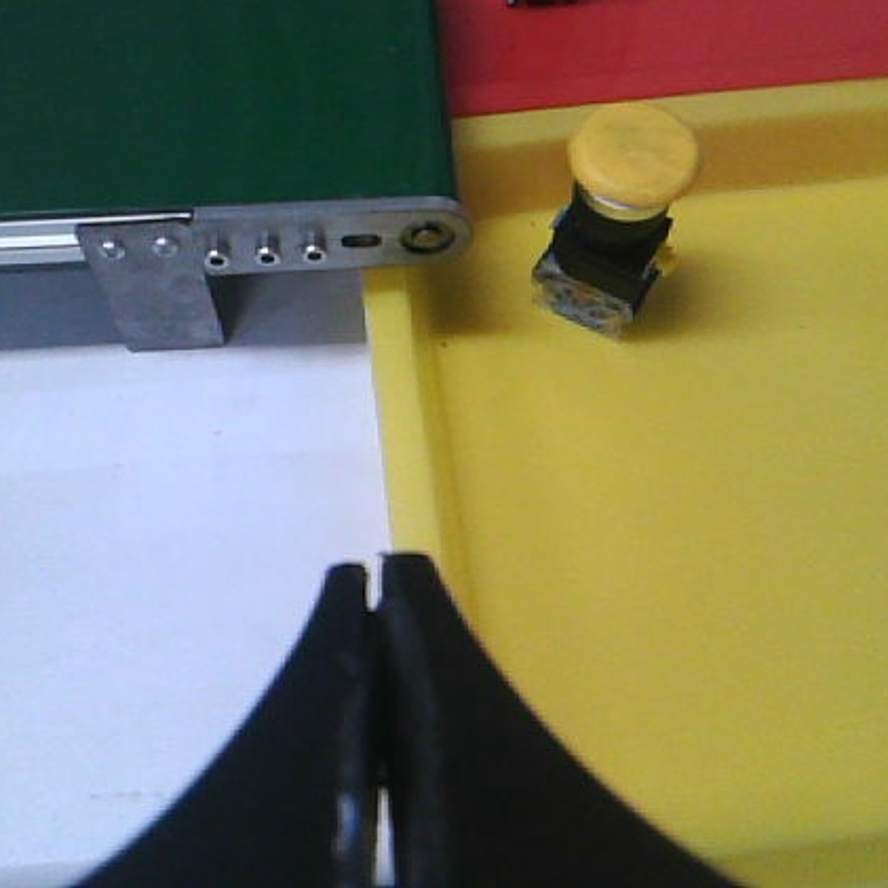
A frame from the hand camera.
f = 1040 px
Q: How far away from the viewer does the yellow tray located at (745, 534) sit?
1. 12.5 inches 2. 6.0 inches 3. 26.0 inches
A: 1
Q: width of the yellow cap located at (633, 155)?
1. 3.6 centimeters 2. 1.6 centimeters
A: 1
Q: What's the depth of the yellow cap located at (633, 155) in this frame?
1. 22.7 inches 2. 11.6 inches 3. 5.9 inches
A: 2
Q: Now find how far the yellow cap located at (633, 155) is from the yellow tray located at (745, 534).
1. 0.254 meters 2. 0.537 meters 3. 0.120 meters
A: 3
